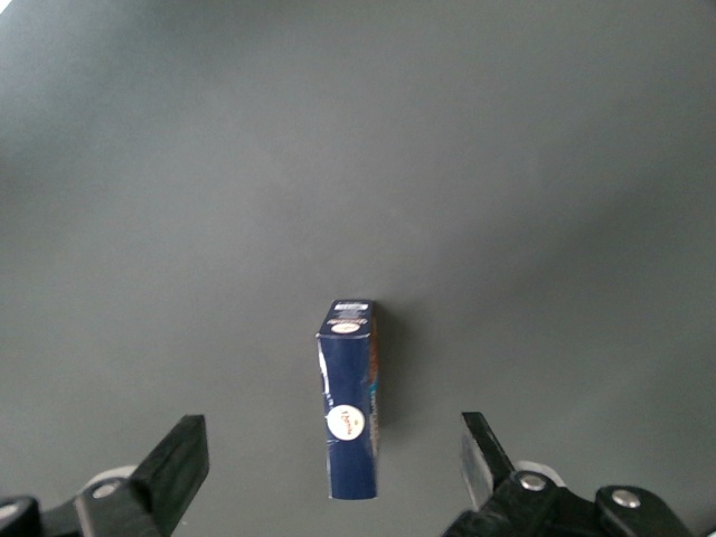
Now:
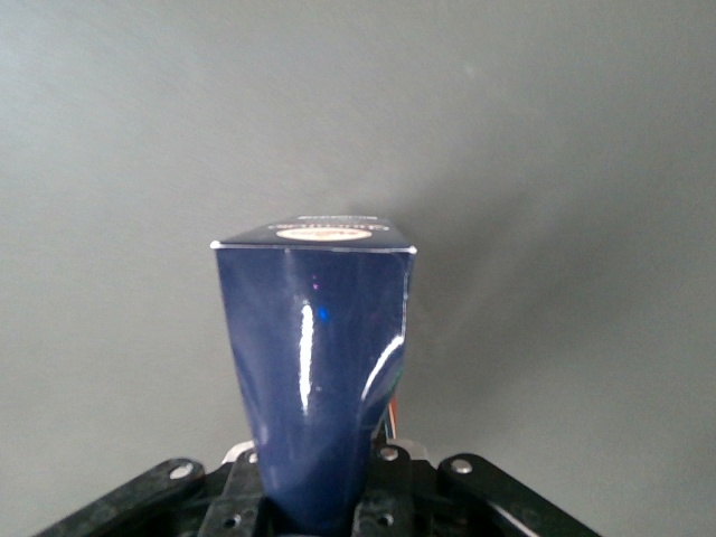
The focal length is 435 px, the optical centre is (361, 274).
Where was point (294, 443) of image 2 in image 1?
moved
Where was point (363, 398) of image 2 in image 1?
moved
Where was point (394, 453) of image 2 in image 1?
on the gripper
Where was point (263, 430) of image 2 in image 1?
moved
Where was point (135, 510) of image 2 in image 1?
on the gripper
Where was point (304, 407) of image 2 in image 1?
moved
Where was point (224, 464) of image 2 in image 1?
on the gripper
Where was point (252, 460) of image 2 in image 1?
on the gripper
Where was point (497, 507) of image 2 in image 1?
on the gripper
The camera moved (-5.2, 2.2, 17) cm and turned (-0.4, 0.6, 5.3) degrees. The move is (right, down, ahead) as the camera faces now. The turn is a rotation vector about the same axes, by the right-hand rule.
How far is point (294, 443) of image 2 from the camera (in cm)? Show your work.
Match in image 1: it moved, so can't triangulate
Depth by eye ≈ 8.9 cm
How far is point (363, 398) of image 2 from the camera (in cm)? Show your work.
Match in image 1: it moved, so can't triangulate
Depth by eye ≈ 8.9 cm
